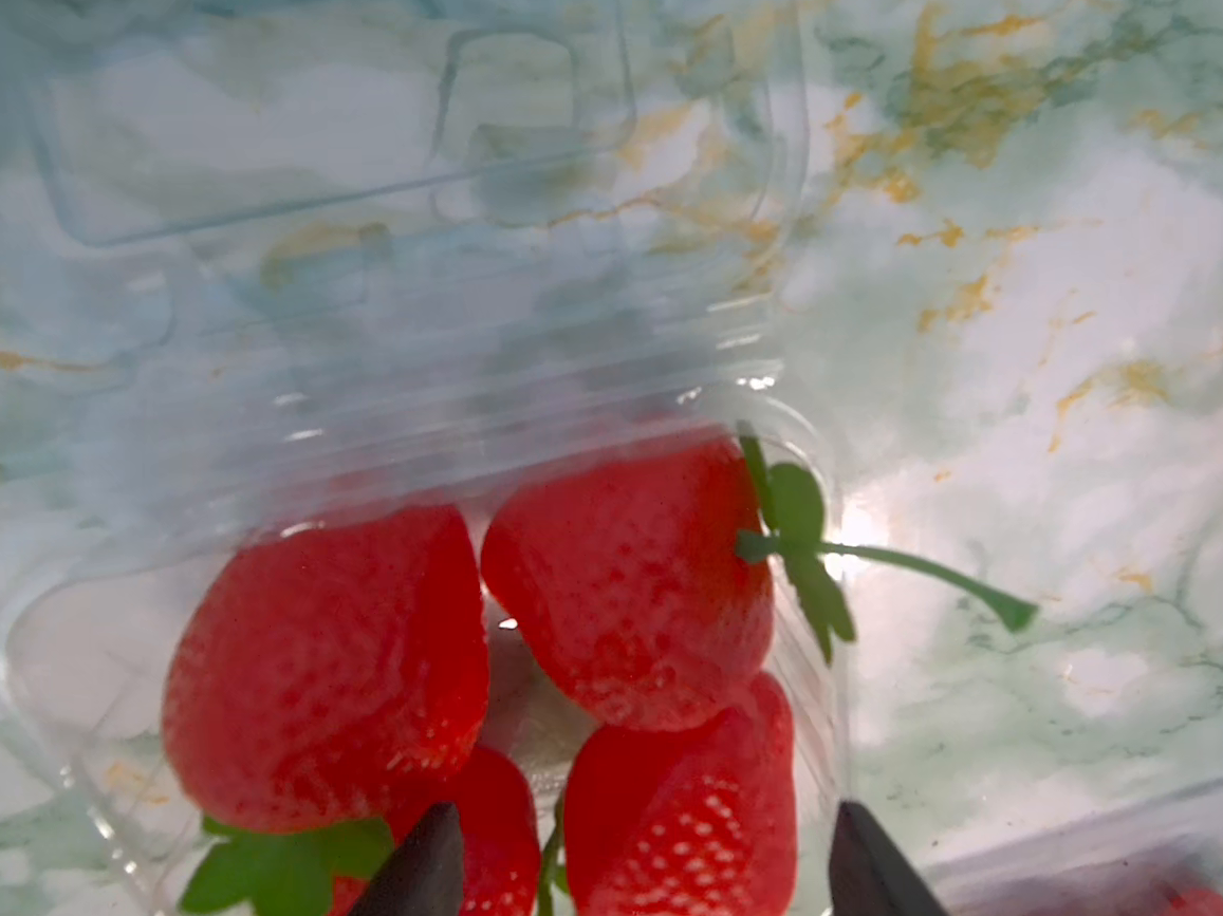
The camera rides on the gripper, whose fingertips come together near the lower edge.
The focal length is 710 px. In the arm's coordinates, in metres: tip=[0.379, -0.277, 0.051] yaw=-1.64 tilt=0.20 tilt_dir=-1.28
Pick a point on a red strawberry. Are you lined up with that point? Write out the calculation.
Red strawberry: at (327, 674)
Where the gripper would land: (626, 817)
Error right in the image ≈ -0.037 m
Error up in the image ≈ 0.025 m
Image right, in the arm's axes = (cos(yaw), sin(yaw)) = (cos(-1.64), sin(-1.64)) = (-0.069, -0.998)
Image up, in the arm's axes = (-sin(yaw), cos(yaw)) = (0.998, -0.069)
Move = error right × image right + error up × image up = -0.037 × (-0.069, -0.998) + 0.025 × (0.998, -0.069) = (0.028, 0.035) m
Target = tip + move = (0.379, -0.277) + (0.028, 0.035) = (0.407, -0.242) m
Length of the move = √(0.028² + 0.035²) = 0.045 m
Lined up (within 0.02 m)? 0.045 ≥ 0.02, so no
